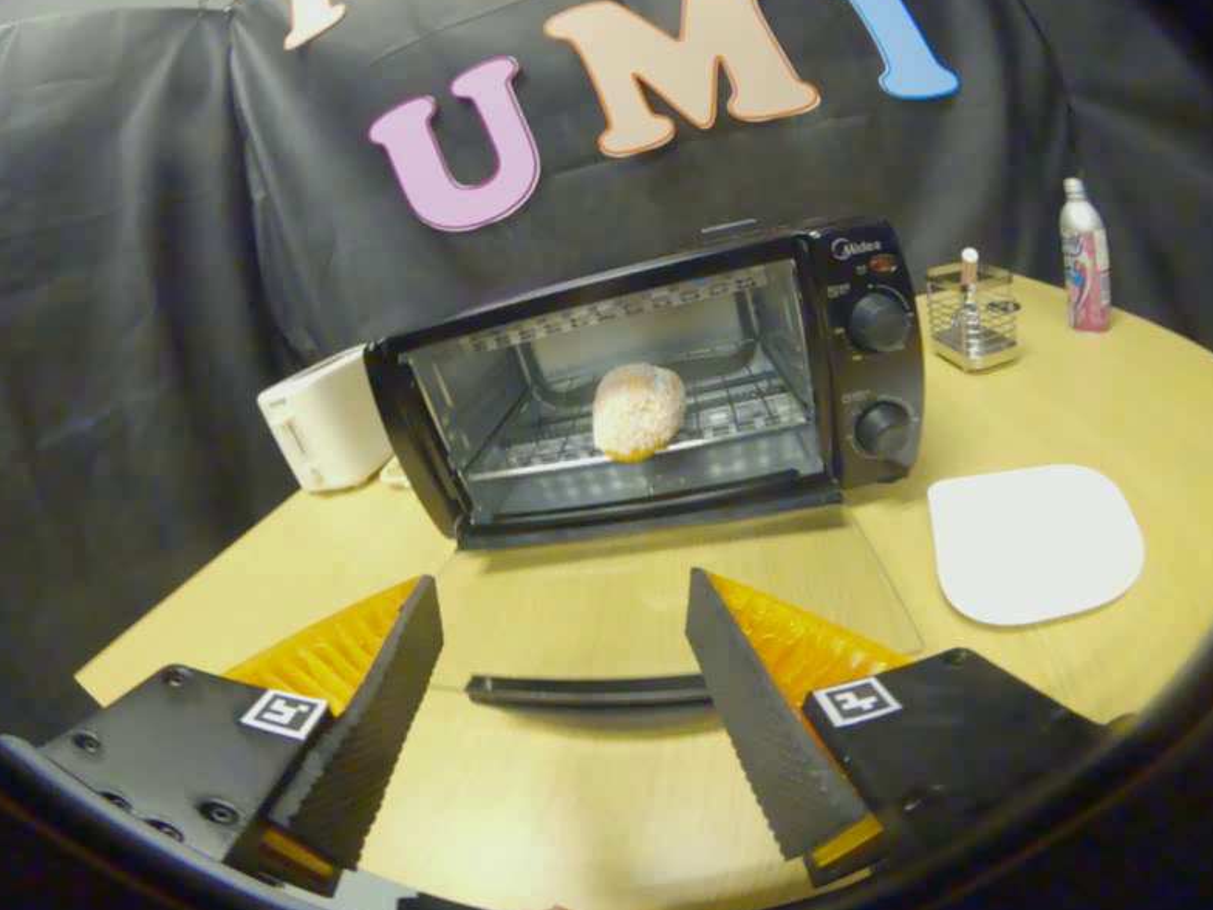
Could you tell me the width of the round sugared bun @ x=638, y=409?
About 0.055 m

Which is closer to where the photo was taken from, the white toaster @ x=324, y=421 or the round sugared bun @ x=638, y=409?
The round sugared bun

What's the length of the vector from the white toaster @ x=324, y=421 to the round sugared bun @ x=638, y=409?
About 0.423 m

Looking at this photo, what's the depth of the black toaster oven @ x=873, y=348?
About 0.239 m

